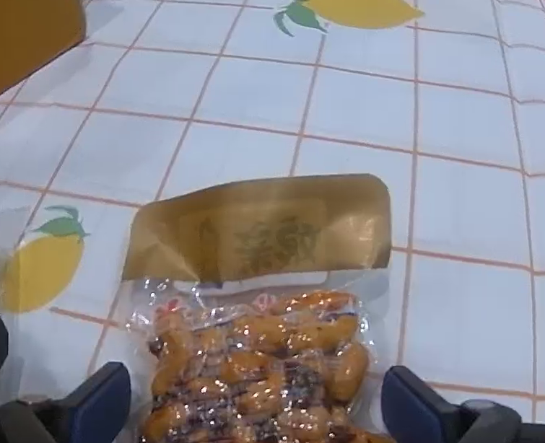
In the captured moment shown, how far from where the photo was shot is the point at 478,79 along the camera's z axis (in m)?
0.248

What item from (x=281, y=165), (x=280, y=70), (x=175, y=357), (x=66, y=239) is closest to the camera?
(x=175, y=357)

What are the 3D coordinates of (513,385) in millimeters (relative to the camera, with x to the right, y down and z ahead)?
(79, 52, 158)

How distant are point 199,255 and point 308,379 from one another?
0.151 feet

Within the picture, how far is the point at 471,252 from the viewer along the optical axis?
0.620 feet

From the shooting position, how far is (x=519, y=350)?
6.52 inches

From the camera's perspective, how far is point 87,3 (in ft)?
0.968

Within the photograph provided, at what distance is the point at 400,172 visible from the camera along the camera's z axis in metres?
0.211

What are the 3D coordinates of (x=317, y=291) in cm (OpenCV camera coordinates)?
(1.2, 1.9, 14.3)

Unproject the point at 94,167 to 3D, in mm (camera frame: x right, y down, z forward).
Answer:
(-73, -23, 214)

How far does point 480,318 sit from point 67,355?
0.139 metres

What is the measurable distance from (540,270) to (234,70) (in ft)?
0.532

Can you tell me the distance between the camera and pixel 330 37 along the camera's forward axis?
0.268 m

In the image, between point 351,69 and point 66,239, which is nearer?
point 66,239

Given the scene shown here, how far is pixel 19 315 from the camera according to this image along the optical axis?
173 mm

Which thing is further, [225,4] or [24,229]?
[225,4]

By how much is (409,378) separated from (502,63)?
20.3 cm

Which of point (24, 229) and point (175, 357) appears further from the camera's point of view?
point (24, 229)

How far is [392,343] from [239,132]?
0.357 feet

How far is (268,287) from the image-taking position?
144 mm

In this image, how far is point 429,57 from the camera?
0.258 metres

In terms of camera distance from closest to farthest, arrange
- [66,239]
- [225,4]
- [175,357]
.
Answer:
1. [175,357]
2. [66,239]
3. [225,4]

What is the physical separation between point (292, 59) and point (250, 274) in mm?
145
